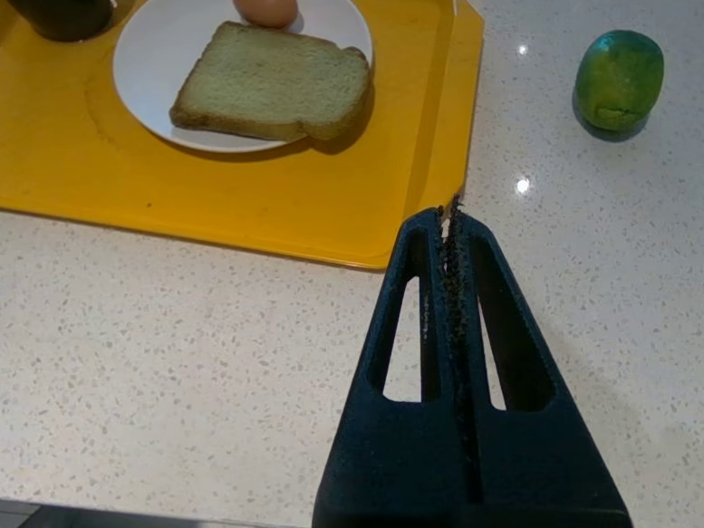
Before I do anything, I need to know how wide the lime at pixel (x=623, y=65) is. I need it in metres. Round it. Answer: About 0.06 metres, judging by the image.
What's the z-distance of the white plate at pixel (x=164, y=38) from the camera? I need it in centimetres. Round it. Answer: 47 centimetres from the camera.
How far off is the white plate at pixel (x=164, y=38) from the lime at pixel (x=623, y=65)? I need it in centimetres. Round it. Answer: roughly 36 centimetres
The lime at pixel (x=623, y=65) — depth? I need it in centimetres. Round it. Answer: 42 centimetres from the camera.
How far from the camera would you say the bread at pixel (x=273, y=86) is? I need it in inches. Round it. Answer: 17 inches.
